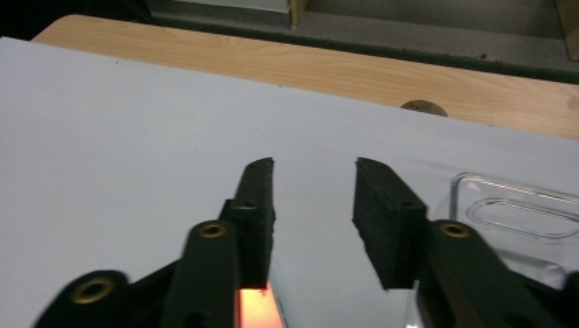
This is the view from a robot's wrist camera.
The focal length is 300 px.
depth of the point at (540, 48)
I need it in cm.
123.6cm, roughly.
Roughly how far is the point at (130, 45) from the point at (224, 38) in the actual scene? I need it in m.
I get 0.133m.
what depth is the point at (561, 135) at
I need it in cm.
27.0cm from the camera.
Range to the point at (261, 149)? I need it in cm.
Looks like 26.9cm.
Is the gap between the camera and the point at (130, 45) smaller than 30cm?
no
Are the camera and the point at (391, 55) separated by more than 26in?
yes
